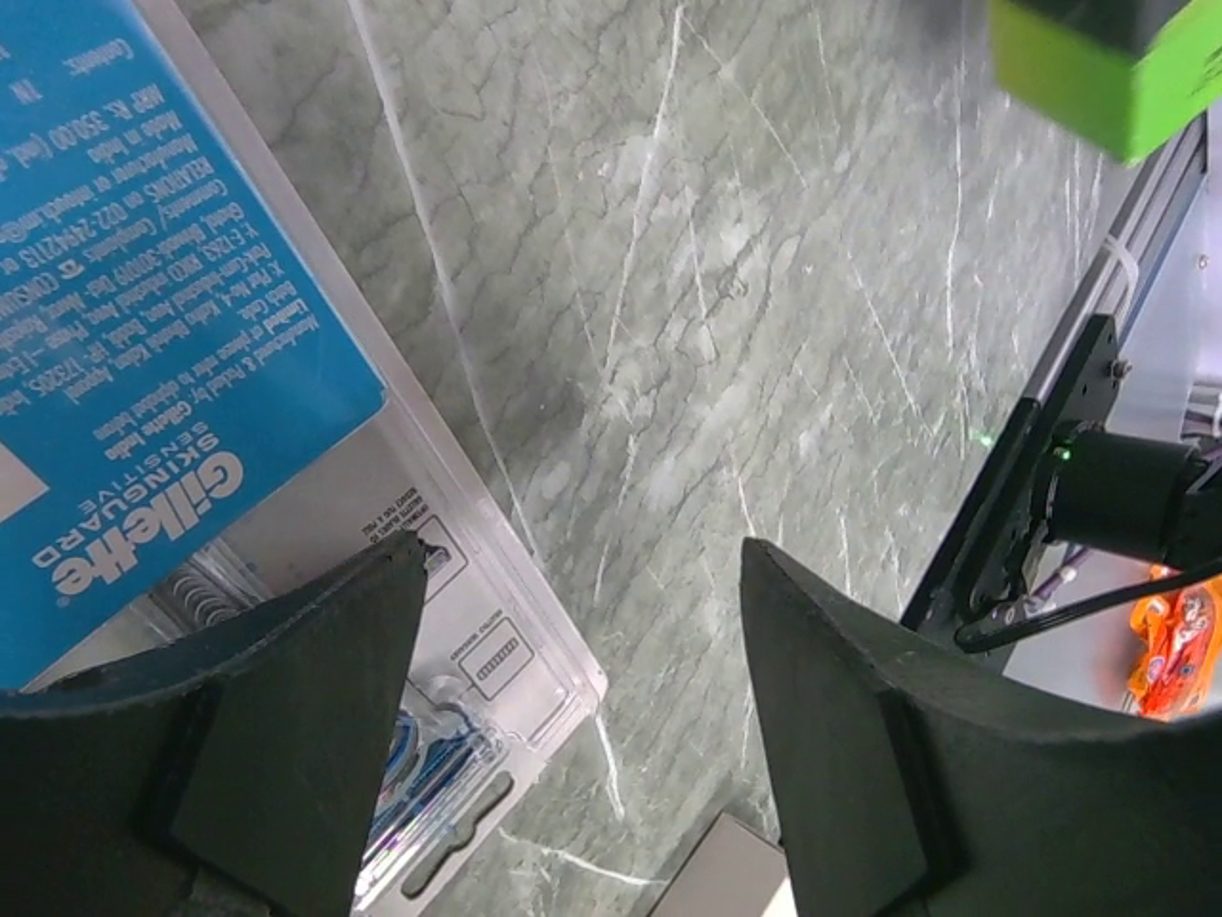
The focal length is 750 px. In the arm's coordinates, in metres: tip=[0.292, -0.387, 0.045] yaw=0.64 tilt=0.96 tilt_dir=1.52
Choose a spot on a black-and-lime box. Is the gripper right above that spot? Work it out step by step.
Black-and-lime box: at (1121, 71)
Going straight down, the gripper lands at: (492, 518)
Error right in the picture ≈ 0.147 m
Error up in the picture ≈ 0.110 m
Picture right, in the arm's axes = (cos(yaw), sin(yaw)) = (cos(0.64), sin(0.64)) = (0.802, 0.597)
Picture up, in the arm's axes = (-sin(yaw), cos(yaw)) = (-0.597, 0.802)
Move = error right * picture right + error up * picture up = 0.147 * (0.802, 0.597) + 0.110 * (-0.597, 0.802) = (0.052, 0.176) m
New position = tip + move = (0.292, -0.387) + (0.052, 0.176) = (0.344, -0.211) m
Distance to move = sqrt(0.052^2 + 0.176^2) = 0.184 m
Lined up (within 0.02 m)? 0.184 >= 0.02, so no
